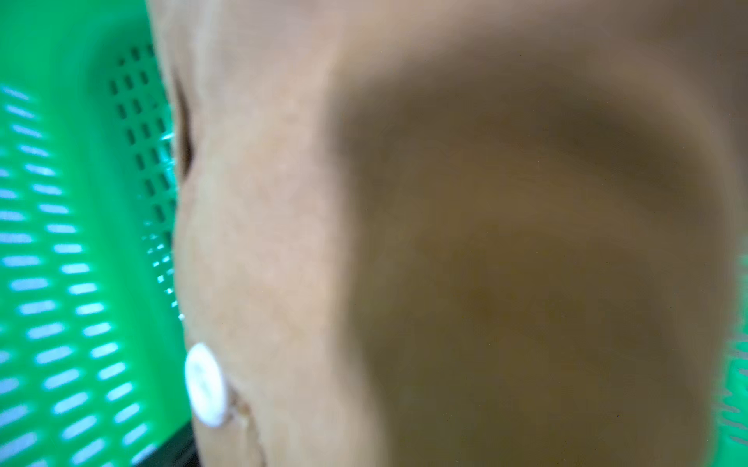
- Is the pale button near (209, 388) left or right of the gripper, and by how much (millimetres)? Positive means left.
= +44
